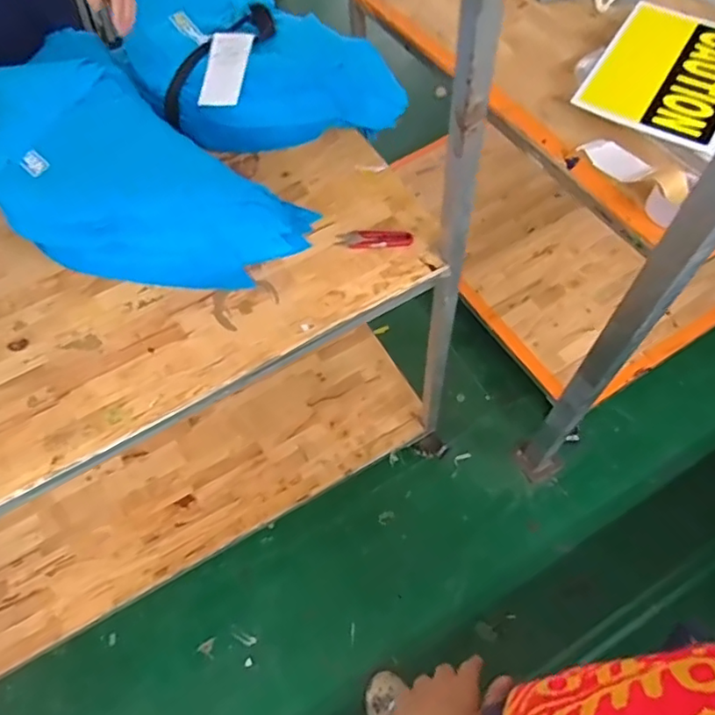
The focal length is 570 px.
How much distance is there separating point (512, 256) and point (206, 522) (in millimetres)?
1095

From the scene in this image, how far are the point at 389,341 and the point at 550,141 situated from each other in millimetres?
852

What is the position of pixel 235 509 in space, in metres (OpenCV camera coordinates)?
(-0.294, 0.366, 1.368)

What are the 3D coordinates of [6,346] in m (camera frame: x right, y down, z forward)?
(-0.516, -0.017, 0.834)

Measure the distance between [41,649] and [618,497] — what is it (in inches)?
58.18

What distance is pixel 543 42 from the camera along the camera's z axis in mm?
1196

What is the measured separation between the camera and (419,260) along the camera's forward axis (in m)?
0.856

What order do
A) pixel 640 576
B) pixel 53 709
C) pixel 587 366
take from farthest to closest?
pixel 640 576 > pixel 53 709 > pixel 587 366

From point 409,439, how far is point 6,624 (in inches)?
40.43

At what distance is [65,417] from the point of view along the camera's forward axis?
2.534 feet

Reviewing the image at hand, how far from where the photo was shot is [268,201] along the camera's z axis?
2.836 feet

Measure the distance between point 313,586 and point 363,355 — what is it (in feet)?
1.957

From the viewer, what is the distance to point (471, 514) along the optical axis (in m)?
1.506

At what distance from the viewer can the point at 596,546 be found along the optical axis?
1.541m

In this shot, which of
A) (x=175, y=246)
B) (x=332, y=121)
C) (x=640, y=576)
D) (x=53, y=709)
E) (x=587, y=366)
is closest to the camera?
(x=175, y=246)

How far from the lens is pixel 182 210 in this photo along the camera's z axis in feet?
2.760

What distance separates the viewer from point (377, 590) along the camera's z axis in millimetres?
1427

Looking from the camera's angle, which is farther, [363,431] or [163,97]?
[363,431]

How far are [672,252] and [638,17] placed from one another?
65.6 centimetres

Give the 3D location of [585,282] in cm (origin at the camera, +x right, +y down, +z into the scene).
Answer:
(65.3, -21.3, 163.2)

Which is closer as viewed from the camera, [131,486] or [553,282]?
[131,486]

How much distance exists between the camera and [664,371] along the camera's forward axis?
1567mm

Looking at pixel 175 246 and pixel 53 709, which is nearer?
pixel 175 246
